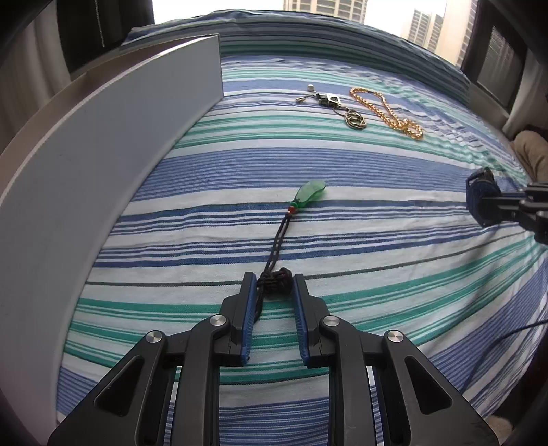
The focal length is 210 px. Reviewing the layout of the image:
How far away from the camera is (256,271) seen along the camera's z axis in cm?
13.1

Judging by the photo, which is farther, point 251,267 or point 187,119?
point 187,119

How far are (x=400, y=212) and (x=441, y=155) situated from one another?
17.1 cm

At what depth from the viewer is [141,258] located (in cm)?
13.0

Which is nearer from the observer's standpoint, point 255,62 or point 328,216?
point 328,216

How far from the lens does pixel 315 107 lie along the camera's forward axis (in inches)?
9.69

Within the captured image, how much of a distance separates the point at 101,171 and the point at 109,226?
47mm

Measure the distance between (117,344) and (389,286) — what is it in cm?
19.1

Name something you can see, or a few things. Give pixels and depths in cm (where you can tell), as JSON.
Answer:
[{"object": "striped cloth", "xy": [377, 240], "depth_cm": 14.5}, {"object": "long grey open box", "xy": [103, 144], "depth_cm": 10.8}, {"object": "gold chain", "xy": [387, 112]}, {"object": "green pendant", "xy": [311, 193], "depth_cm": 16.0}]

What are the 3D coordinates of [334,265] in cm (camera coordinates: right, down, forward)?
(4.1, 2.6, 13.5)

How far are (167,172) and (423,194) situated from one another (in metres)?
0.252

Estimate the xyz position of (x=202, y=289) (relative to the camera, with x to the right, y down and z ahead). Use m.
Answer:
(-0.043, 0.039, 0.123)

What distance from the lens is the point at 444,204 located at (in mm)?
169

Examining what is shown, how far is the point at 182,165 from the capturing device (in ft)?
0.590

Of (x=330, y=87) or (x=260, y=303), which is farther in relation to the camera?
(x=330, y=87)

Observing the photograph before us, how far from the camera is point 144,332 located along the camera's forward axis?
104mm

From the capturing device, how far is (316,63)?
377mm

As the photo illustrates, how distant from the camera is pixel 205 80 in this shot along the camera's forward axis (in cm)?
19.9
